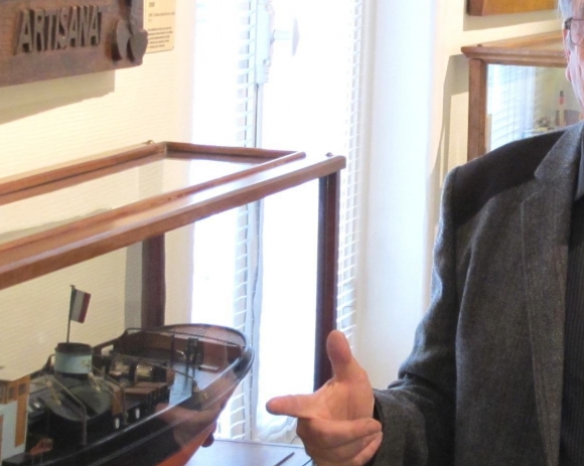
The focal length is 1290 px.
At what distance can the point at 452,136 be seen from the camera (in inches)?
119

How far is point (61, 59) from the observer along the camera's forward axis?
4.92ft

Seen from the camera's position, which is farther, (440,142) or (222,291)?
(440,142)

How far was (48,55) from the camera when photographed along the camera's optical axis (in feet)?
4.83

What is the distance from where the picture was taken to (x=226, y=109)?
8.03 ft

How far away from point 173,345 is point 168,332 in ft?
0.06

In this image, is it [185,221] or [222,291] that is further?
[222,291]

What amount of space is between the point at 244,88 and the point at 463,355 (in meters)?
0.98

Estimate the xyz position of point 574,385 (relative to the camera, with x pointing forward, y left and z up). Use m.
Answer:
(1.60, -0.36, -0.19)

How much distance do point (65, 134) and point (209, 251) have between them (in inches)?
12.1

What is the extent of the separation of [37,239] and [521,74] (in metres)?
2.23

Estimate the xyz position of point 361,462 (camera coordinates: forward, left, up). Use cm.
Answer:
(159, -9, -29)

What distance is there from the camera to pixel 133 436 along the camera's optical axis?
1231mm

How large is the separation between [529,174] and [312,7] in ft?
3.58

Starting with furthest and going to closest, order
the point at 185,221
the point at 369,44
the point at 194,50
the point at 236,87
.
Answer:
the point at 369,44
the point at 236,87
the point at 194,50
the point at 185,221

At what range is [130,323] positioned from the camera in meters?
1.30

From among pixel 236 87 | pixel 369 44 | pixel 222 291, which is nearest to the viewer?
pixel 222 291

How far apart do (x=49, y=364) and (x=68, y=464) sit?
0.30 ft

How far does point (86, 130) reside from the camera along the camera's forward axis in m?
1.62

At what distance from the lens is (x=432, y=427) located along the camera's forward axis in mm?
1739

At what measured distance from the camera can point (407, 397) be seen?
1.73 metres

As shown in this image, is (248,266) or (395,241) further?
(395,241)

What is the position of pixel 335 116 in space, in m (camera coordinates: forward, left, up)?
(2.83, -0.10, 0.26)
